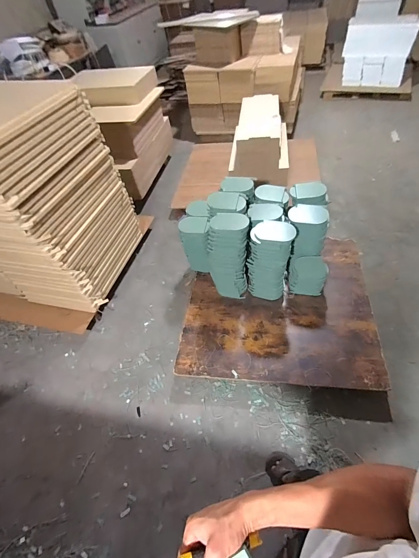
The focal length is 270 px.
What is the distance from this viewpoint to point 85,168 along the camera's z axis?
168.8cm

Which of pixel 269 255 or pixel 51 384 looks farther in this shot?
pixel 51 384

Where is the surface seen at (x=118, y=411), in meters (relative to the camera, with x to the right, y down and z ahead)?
(-0.517, 0.762, 1.556)

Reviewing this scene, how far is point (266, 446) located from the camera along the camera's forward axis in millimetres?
1341

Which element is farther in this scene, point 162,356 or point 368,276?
point 368,276

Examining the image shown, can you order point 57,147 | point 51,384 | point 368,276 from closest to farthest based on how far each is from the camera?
point 57,147 → point 51,384 → point 368,276

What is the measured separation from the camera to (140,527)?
1.19 m

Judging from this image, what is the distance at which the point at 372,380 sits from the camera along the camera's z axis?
4.467ft

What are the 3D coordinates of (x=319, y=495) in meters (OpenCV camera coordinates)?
(0.160, 0.313, 0.364)

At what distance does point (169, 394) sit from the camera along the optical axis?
158.0 centimetres

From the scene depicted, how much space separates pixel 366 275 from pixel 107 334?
6.776ft

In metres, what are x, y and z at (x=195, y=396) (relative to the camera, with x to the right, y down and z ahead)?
(-0.074, 0.688, 1.555)

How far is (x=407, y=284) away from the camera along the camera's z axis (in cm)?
188.4

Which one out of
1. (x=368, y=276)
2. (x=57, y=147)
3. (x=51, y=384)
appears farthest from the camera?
(x=368, y=276)

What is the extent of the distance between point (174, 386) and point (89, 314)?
0.77 metres

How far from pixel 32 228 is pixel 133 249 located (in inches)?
35.64

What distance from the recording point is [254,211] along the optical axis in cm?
159.8

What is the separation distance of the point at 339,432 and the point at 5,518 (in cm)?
164.0

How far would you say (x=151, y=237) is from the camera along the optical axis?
2.56m

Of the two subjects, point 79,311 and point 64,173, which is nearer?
point 64,173

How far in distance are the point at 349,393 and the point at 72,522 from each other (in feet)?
4.94

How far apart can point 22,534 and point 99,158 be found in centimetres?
197.8

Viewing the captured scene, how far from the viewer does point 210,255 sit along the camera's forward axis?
1.73 m
